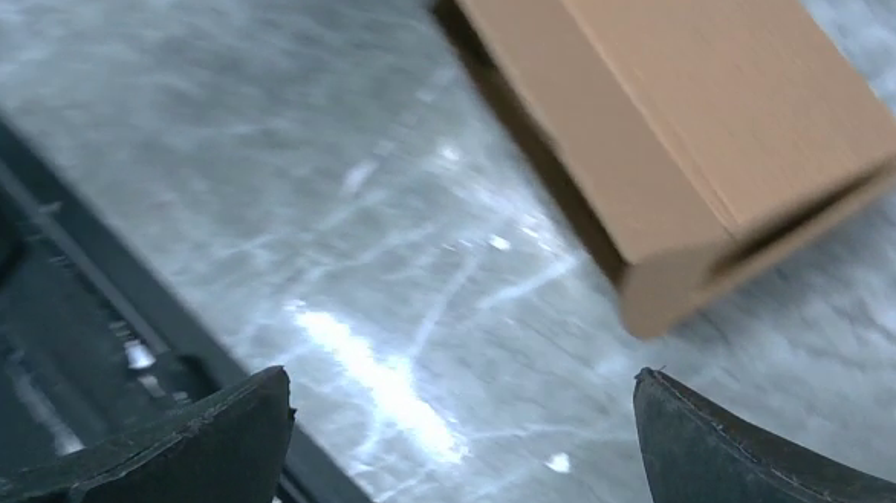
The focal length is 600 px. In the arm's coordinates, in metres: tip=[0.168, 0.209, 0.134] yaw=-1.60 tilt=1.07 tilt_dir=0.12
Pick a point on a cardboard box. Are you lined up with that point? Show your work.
Cardboard box: at (717, 132)
Going straight down, the gripper lands at: (548, 399)
Gap right in the image ≈ 0.072 m
Gap up in the image ≈ 0.089 m
Image right, in the arm's axes = (cos(yaw), sin(yaw)) = (cos(-1.60), sin(-1.60)) = (-0.029, -1.000)
Image up, in the arm's axes = (-sin(yaw), cos(yaw)) = (1.000, -0.029)
Move = gap right × image right + gap up × image up = 0.072 × (-0.029, -1.000) + 0.089 × (1.000, -0.029) = (0.087, -0.075) m
New position = tip + move = (0.168, 0.209) + (0.087, -0.075) = (0.255, 0.134) m
Length of the move = √(0.087² + (-0.075)²) = 0.115 m
Lined up (within 0.02 m)? 0.115 ≥ 0.02, so no
